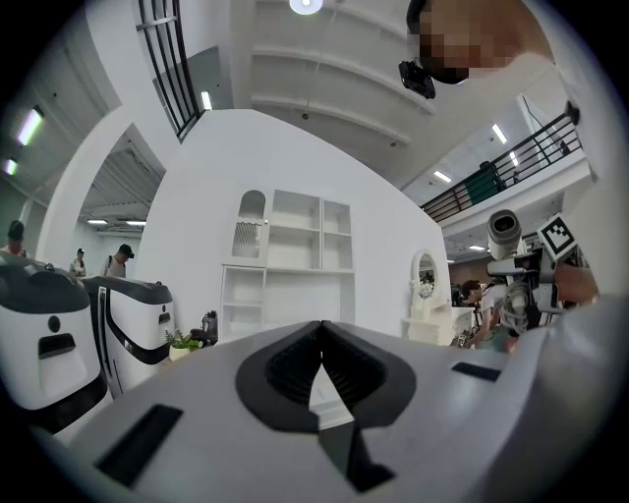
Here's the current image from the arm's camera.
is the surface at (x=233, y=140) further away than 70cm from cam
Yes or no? Yes.
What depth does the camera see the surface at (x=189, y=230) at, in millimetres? About 1128mm from the camera.
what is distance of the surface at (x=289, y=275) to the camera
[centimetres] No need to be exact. Roughly 130cm.
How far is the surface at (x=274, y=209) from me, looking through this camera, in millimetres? Looks like 1352mm.
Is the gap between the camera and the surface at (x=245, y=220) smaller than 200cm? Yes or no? Yes.
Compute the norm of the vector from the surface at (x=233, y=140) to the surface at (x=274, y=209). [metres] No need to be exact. Close to 1.20m.
